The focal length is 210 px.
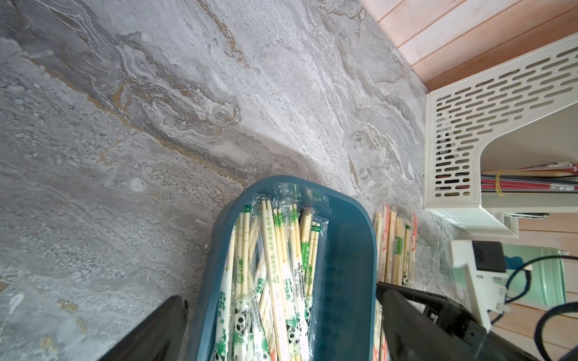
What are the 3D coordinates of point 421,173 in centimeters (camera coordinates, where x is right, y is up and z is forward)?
(27.2, 1.4, 43.2)

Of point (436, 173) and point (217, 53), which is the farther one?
point (436, 173)

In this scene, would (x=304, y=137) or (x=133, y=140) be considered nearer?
(x=133, y=140)

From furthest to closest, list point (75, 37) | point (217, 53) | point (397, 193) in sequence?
point (397, 193) > point (217, 53) > point (75, 37)

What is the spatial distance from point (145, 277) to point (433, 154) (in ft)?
1.68

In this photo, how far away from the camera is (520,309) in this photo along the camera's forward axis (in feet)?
1.73

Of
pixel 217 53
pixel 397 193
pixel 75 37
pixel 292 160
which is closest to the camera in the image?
pixel 75 37

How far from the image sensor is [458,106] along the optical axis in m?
0.42

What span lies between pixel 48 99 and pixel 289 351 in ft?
0.83

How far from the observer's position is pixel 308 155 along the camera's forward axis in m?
0.26

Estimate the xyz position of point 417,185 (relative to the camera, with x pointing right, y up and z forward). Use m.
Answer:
(0.257, -0.011, 0.420)

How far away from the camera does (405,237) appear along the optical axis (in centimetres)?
36.6

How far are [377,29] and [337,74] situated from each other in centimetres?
16.5

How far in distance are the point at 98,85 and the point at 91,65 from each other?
0.044ft

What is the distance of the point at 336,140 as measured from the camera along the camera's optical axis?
28.7 cm

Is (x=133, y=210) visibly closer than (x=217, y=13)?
Yes

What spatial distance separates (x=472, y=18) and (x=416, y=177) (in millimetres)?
284

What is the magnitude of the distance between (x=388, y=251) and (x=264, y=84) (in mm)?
295

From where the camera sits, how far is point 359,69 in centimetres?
33.6

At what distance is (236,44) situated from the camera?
21.2 cm

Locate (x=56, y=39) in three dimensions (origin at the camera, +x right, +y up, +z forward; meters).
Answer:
(-0.154, 0.088, 0.134)

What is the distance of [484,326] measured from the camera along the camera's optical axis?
221mm

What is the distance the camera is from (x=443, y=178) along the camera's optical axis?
1.344 ft
